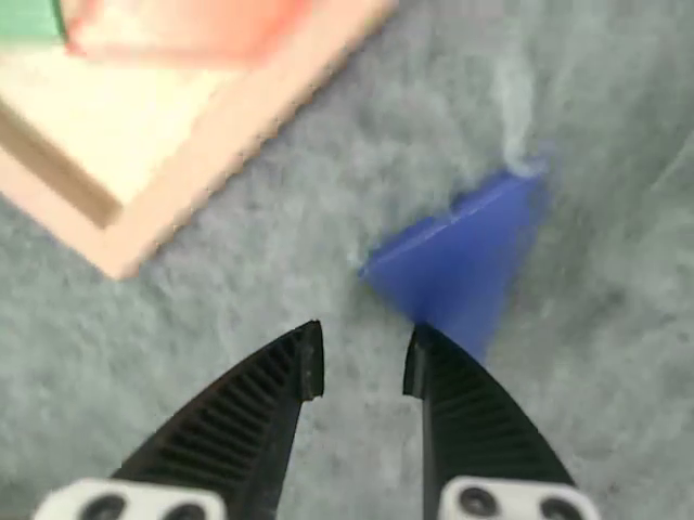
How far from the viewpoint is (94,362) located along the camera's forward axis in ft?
0.48

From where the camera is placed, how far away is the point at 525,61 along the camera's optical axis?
9.8 cm

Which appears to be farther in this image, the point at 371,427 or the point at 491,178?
the point at 371,427

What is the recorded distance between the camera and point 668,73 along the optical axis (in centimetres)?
9.9

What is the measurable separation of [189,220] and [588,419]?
0.416ft

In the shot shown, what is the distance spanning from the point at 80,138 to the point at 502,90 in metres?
0.09

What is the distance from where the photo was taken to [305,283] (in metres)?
0.13

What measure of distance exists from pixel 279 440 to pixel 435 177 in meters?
0.07

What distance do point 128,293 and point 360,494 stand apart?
102 millimetres

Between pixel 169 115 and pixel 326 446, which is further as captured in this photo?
pixel 326 446

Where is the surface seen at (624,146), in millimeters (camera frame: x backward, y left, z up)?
(-107, -61, 23)

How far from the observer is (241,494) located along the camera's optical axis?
3.02 inches

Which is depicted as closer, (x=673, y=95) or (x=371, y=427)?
(x=673, y=95)

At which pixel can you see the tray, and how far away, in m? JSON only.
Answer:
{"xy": [216, 169], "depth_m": 0.103}

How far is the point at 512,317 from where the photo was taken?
130 mm

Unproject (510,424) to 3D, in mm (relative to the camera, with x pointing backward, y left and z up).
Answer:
(-92, -31, -32)

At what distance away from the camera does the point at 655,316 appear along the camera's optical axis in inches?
5.02

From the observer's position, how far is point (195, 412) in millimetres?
93
